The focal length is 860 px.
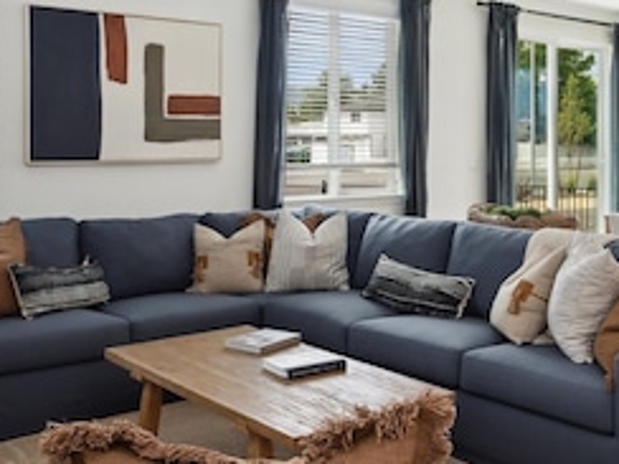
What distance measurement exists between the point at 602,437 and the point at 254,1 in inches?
147

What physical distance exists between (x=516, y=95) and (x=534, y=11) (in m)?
0.79

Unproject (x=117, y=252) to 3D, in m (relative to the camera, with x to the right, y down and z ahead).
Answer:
(-0.99, 0.09, 4.77)

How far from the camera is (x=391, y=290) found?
14.2 feet

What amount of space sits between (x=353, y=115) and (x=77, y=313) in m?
2.72

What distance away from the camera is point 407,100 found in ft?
20.7

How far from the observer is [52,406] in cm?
407

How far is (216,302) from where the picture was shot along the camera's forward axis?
4.58 metres

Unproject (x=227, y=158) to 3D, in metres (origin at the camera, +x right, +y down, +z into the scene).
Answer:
(-0.51, -0.48, 5.62)

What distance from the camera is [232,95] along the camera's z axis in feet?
18.3

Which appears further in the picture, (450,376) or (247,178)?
(247,178)

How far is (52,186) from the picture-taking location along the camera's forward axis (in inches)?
198

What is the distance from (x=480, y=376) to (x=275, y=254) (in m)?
1.78

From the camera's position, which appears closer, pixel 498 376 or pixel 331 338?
pixel 498 376

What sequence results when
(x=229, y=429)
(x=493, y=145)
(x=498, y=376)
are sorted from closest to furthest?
(x=498, y=376) < (x=229, y=429) < (x=493, y=145)

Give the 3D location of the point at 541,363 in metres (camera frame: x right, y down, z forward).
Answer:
(0.88, 0.50, 3.21)

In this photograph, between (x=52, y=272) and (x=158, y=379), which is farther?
(x=52, y=272)

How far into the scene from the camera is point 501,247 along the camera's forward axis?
13.3ft

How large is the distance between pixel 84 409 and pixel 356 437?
3267 mm

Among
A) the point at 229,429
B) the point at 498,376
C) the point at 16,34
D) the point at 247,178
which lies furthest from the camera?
the point at 247,178

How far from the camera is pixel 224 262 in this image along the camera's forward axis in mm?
4826

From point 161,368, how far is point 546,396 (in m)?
1.43

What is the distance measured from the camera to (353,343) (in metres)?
4.04
